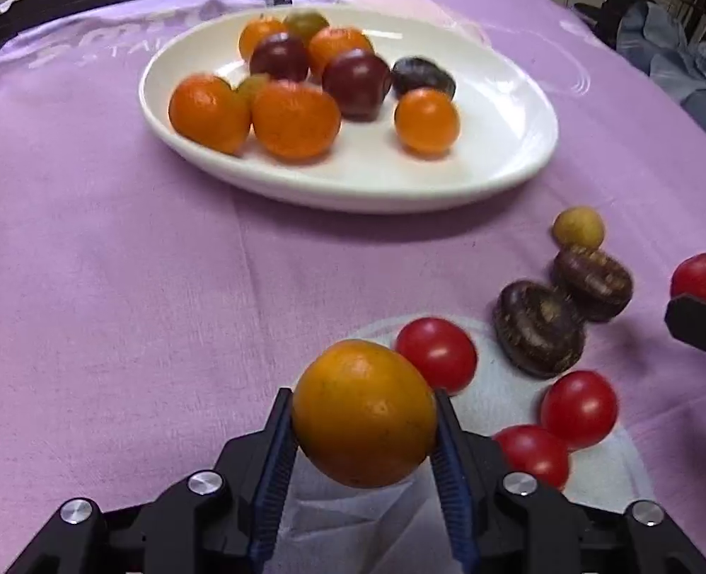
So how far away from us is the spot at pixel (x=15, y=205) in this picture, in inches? 7.3 in
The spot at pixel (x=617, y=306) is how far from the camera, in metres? 0.173 m
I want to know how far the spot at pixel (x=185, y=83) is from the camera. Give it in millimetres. 180 mm
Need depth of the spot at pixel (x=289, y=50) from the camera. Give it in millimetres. 234 mm
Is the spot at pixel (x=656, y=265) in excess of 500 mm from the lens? no
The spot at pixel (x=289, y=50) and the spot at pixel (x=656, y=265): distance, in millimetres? 258 mm
